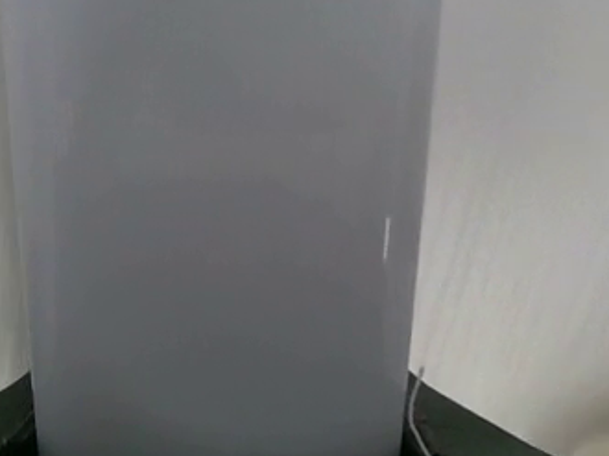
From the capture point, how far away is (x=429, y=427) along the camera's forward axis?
93 mm

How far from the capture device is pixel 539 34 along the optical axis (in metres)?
0.166

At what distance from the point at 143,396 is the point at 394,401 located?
3.5 cm

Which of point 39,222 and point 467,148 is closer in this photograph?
point 39,222

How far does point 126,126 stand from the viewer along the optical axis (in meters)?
0.075

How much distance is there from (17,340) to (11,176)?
3.6 centimetres

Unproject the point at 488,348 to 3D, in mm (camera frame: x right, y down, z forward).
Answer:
(46, 31, 187)

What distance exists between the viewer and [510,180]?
175 millimetres

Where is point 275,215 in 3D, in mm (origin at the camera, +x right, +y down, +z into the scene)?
(-3, -1, 80)

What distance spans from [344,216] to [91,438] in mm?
41

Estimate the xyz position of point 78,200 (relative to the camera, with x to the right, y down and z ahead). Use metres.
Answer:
(-0.025, -0.003, 0.077)

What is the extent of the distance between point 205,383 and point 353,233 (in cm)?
2.4

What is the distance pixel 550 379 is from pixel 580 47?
8.6 centimetres

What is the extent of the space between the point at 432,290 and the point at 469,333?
17 millimetres

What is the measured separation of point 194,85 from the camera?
0.074 metres

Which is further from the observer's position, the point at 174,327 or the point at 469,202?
the point at 469,202

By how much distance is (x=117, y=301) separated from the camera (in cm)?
8.0

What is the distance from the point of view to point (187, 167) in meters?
0.076

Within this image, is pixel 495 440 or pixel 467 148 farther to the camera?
pixel 467 148

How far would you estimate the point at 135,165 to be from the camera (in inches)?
2.99

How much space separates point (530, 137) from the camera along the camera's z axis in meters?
0.173
